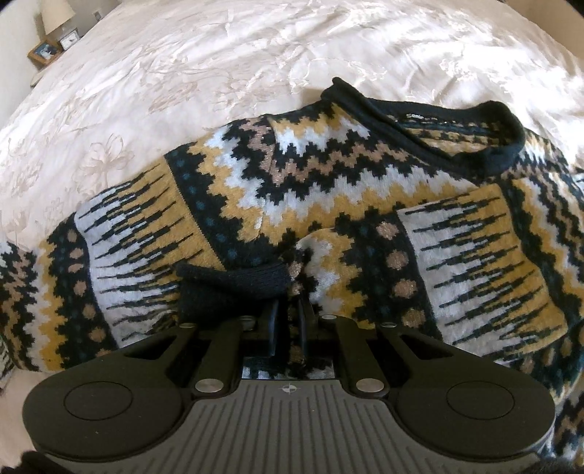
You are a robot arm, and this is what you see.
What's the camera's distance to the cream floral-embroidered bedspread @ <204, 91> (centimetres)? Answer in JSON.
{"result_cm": 22.5}
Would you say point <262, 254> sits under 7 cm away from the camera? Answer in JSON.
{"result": false}
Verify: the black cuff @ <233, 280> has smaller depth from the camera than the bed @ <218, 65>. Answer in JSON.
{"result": true}
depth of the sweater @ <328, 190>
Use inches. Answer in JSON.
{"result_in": 6.1}
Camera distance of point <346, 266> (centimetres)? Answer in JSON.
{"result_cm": 13.2}
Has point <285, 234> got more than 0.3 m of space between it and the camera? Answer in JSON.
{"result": false}
